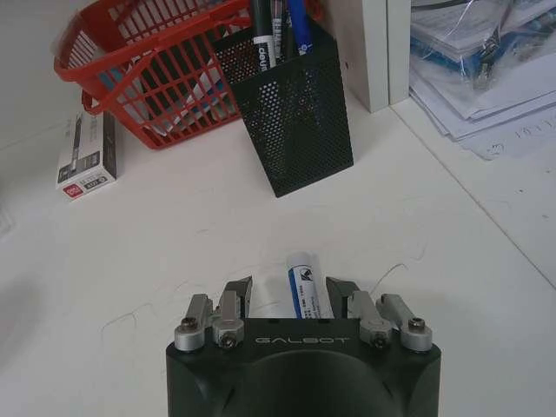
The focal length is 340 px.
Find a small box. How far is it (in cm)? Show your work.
Position in the image: (82, 156)
Edges: (61, 155), (116, 155)
Span in pixels = 116 - 61 = 55 px
Physical span ≈ 6.3 cm
Distance = focal length × physical span / span in pixels = 340 × 6.3 / 55 = 38.9 cm
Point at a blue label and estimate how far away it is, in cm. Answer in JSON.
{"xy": [306, 287], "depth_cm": 21.9}
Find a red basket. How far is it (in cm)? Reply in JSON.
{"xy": [140, 78], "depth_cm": 30.0}
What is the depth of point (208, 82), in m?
0.329
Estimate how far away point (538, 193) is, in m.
0.229
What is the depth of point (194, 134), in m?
0.372
